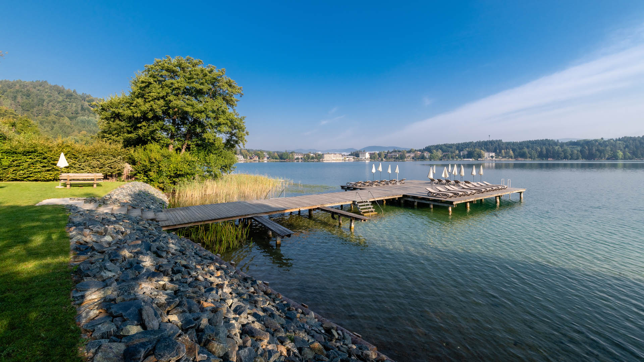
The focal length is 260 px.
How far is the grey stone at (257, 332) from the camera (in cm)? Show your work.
Edge pixels: (243, 327), (268, 338)
Actual size ≈ 37.7 cm
Size in pixels = √((268 - 243)² + (338 - 327)²) = 27 px
Depth = focal length × actual size / size in pixels = 260 × 37.7 / 27 = 363.0 cm
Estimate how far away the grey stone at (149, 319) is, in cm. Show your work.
Edge pixels: (144, 305), (154, 329)
Actual size ≈ 30.6 cm
Size in pixels = √((154 - 144)² + (329 - 305)²) = 26 px
Depth = focal length × actual size / size in pixels = 260 × 30.6 / 26 = 306.0 cm
